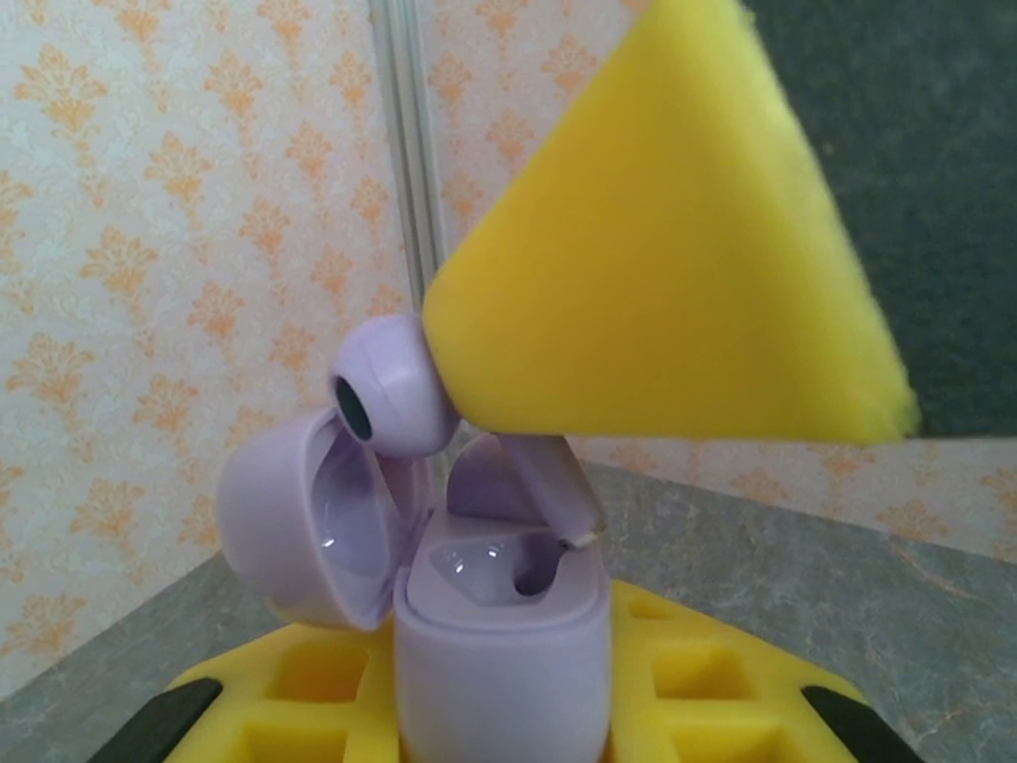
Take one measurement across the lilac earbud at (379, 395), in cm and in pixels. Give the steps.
True size ≈ 1.0 cm
Edges: (340, 411), (436, 373)
Size in the image = √((436 - 340)² + (411 - 373)²) = 103 px
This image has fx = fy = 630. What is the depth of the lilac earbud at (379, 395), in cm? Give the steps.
Distance = focal length × true size / size in the image = 630 × 1.0 / 103 = 6.1 cm
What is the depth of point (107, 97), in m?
0.463
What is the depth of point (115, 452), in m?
0.508
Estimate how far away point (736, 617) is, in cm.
48.0
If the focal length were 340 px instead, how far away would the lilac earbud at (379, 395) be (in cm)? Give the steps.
Distance = focal length × true size / size in the image = 340 × 1.0 / 103 = 3.3 cm
